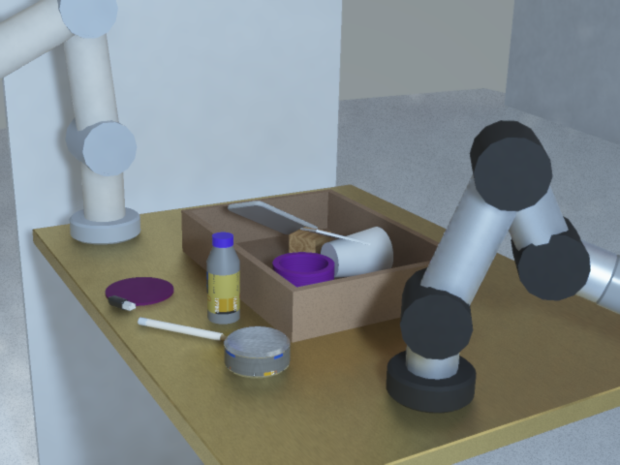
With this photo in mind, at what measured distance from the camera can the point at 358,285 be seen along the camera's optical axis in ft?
3.958

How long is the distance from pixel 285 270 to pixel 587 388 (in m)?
0.461

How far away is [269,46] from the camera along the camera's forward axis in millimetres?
1820

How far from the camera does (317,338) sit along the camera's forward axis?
1.191m

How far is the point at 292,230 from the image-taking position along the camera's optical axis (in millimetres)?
1510

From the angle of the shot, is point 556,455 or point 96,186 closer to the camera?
point 96,186

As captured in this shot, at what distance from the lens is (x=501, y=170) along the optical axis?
0.914 m

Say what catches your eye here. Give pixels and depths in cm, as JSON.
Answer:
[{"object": "plug", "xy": [120, 303], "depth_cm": 126.0}, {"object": "cup", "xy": [360, 253], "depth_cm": 134.8}]

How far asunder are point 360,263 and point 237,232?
0.929 feet

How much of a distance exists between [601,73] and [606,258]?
16.131 ft

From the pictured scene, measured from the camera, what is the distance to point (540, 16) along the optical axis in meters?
6.114

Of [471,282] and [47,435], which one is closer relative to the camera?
[471,282]

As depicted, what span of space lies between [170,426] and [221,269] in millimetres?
895

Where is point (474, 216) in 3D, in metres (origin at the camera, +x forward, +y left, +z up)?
(0.951, -0.181, 0.018)

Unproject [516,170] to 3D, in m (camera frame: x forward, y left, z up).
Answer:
(0.912, -0.219, 0.065)

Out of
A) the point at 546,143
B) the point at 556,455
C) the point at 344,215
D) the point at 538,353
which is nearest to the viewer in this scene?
the point at 538,353

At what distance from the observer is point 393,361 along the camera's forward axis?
1.057 m

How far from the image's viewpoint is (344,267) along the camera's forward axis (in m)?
1.340
